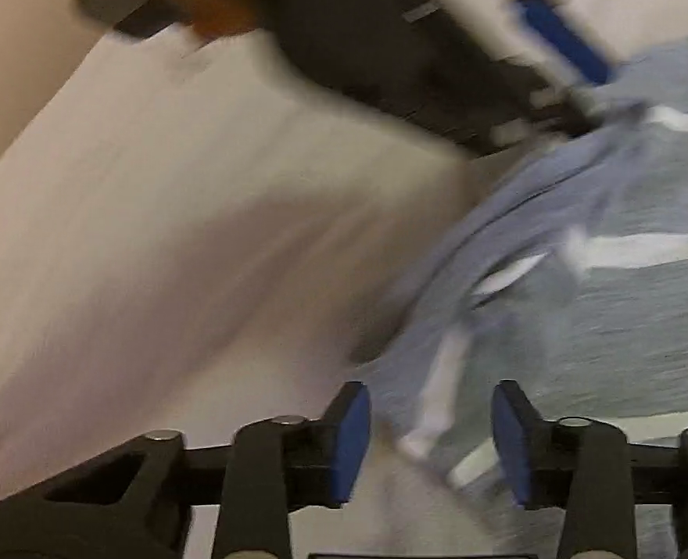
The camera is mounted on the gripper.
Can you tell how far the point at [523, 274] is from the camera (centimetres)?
The point at [523, 274] sits about 20.2 cm away.
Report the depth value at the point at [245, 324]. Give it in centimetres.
26.9 cm or so.
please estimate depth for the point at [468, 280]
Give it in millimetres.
The depth is 209 mm.
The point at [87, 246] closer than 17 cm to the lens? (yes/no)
no
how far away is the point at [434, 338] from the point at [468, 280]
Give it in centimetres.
About 2.5 cm apart.
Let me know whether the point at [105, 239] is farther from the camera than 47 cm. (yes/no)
no
